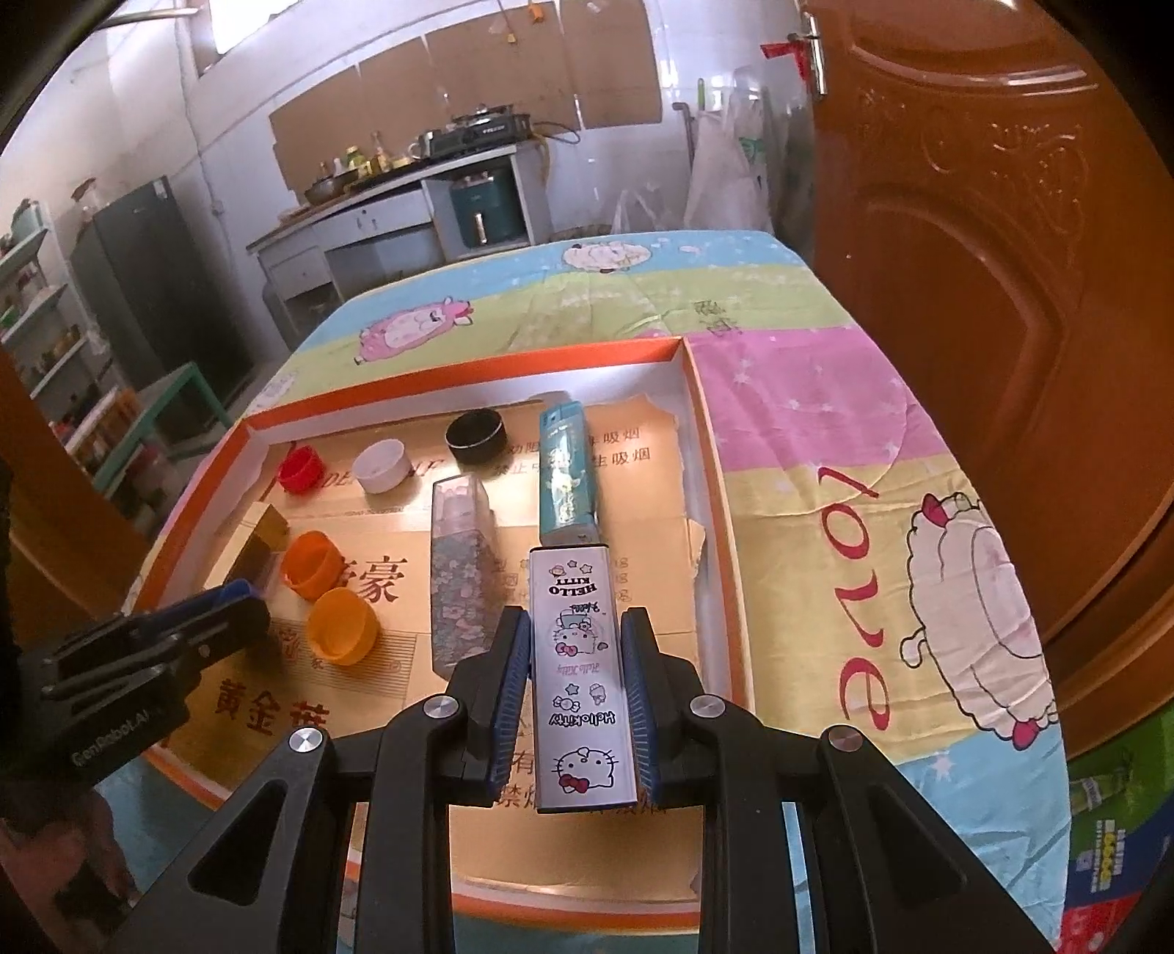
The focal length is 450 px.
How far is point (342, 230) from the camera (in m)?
1.290
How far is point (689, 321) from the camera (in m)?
0.285
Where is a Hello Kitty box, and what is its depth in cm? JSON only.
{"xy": [577, 662], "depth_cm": 11.6}
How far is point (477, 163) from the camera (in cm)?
121.0
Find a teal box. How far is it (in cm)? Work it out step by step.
Pixel: (565, 470)
Edges: (539, 474), (594, 471)
Size in pixels = √((594 − 539)² + (474 − 471)²) = 55 px
Real size ≈ 2.3 cm
Depth = focal length × real size ÷ size in pixels = 450 × 2.3 ÷ 55 = 18.8 cm
